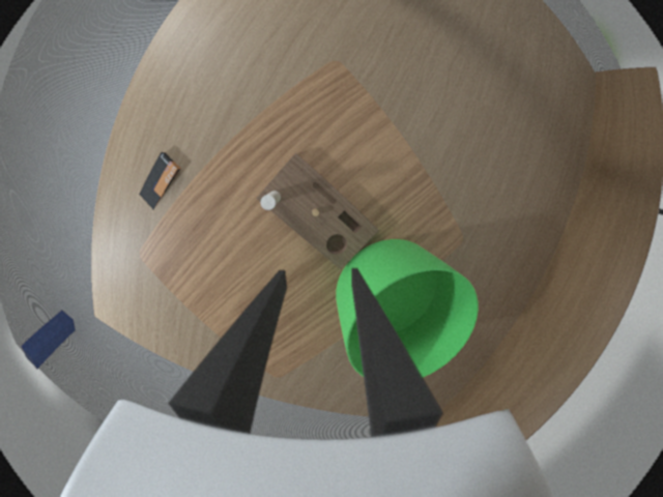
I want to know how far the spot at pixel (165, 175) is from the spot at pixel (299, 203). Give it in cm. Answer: Roughly 23 cm
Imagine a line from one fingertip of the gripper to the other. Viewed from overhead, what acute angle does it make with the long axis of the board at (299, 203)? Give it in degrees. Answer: Roughly 45°
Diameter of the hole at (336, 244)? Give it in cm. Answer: Roughly 3 cm
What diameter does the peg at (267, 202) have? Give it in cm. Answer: Roughly 2 cm
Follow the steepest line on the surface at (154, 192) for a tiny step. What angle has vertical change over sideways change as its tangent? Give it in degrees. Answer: Roughly 9°
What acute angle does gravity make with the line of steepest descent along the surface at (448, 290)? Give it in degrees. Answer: Roughly 1°
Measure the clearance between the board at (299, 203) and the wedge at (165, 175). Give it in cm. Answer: Roughly 14 cm
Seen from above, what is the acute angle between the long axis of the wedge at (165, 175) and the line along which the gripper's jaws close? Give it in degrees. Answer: Roughly 42°
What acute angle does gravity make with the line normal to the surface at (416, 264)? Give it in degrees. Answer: Roughly 90°
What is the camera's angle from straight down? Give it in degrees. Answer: Roughly 19°
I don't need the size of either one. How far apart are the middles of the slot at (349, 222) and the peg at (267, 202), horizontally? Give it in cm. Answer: Roughly 12 cm
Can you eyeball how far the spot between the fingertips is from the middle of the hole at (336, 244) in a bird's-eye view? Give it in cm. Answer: Roughly 6 cm
